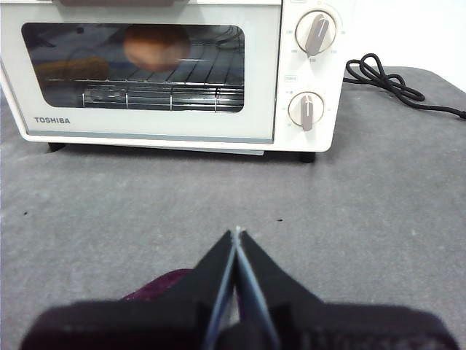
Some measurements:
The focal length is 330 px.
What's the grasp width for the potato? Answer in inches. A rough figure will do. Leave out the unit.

2

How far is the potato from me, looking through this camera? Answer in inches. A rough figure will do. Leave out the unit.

13

